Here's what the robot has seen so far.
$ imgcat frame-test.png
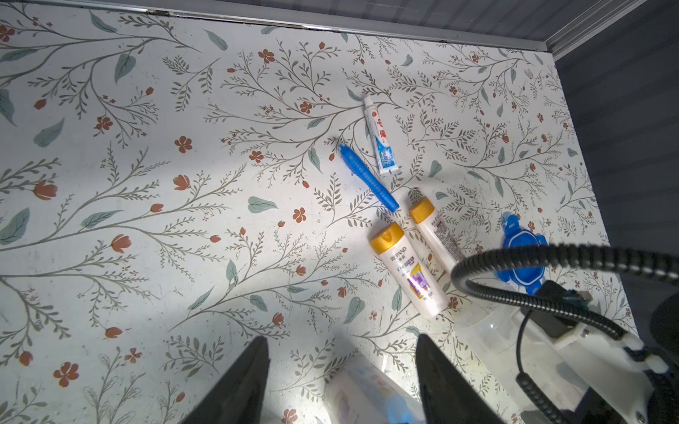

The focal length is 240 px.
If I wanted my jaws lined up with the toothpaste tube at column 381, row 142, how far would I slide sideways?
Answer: right 58 mm
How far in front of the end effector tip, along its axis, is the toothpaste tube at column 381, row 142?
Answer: approx. 262 mm
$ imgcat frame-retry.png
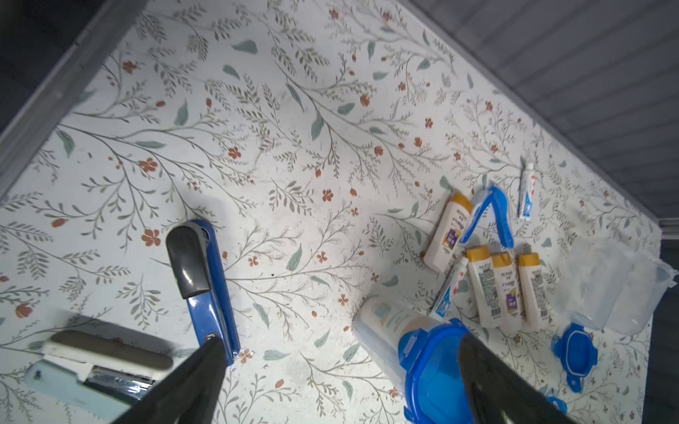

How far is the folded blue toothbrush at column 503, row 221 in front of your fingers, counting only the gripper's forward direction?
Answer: approx. 299 mm
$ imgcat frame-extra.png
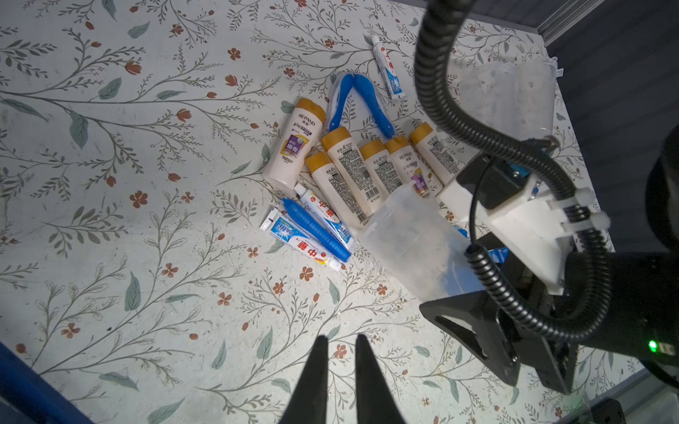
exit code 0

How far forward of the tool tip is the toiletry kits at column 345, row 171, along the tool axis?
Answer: approx. 233 mm
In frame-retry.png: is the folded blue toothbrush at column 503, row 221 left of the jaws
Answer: no
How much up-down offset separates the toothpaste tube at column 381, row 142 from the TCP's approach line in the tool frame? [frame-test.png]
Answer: up 23 mm
